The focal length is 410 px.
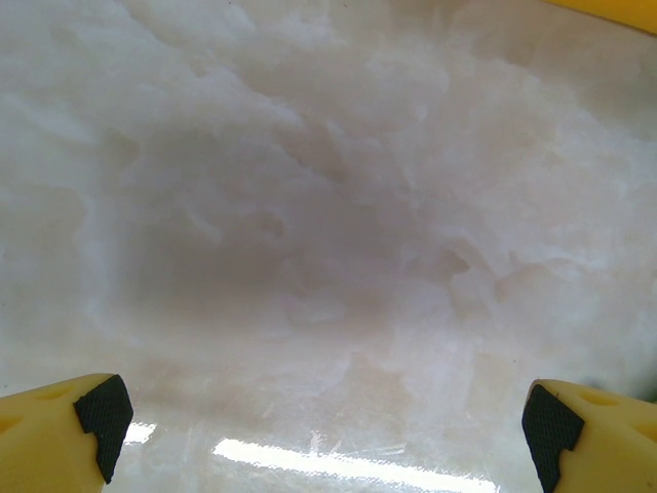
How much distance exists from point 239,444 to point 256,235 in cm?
7.3

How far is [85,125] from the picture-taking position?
13.1 cm

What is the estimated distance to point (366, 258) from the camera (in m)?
0.144

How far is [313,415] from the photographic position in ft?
0.468

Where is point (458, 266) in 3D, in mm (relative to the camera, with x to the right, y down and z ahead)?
(50, 6, 148)

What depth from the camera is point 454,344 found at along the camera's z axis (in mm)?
149

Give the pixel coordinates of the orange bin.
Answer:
(616, 10)

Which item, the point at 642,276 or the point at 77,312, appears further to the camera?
the point at 642,276

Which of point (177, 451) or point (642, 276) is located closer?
point (177, 451)

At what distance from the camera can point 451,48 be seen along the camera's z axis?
0.146 m

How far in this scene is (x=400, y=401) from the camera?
0.147 meters

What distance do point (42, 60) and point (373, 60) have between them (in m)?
0.109

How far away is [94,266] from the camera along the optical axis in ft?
0.433

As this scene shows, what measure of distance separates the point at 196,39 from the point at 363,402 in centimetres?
13.8

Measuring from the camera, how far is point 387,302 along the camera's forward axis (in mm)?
145

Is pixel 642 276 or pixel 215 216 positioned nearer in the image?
pixel 215 216

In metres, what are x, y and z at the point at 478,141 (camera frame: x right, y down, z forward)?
(0.058, -0.040, 0.148)

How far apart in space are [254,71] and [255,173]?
3.5 cm
